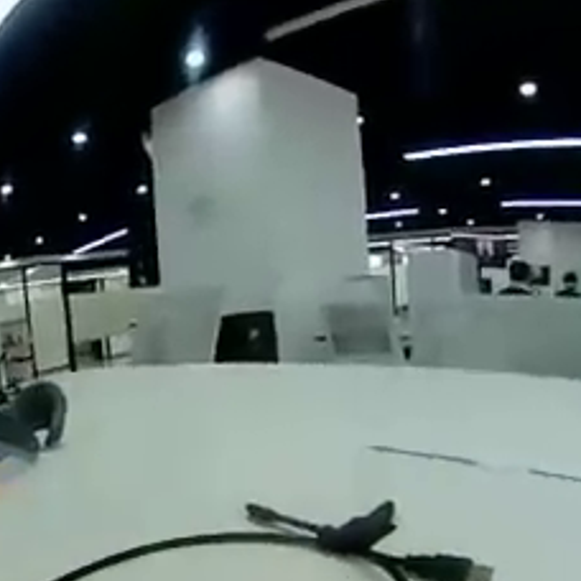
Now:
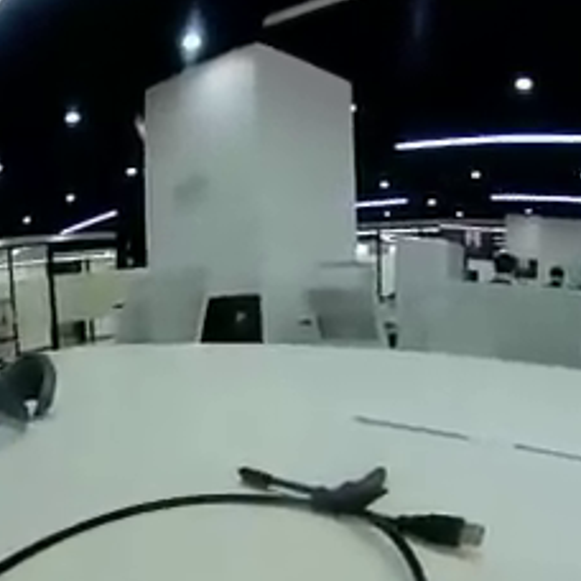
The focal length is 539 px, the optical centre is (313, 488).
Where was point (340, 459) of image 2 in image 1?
[347, 494]
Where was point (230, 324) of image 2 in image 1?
[244, 342]
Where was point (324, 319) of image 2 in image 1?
[339, 336]
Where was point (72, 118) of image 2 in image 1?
[79, 138]
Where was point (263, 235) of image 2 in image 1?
[275, 251]
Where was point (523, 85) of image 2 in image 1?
[528, 90]
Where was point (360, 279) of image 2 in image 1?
[374, 293]
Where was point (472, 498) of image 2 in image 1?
[483, 533]
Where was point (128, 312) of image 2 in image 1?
[143, 331]
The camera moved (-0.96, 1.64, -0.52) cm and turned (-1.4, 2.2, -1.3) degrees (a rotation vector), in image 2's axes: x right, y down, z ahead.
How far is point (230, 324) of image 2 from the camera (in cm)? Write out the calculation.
Match in image 1: (244, 342)
Lens distortion: too large to triangulate
Depth ≈ 280.1 cm
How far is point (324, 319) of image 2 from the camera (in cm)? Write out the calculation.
Match in image 1: (339, 336)
Lens distortion: small
Without the rotation = (339, 336) rotated by (1.4, -2.2, 1.3) degrees = (322, 322)
Parallax in y = 322 - 319 = 3 px, too small to triangulate
Depth ≈ 276.6 cm
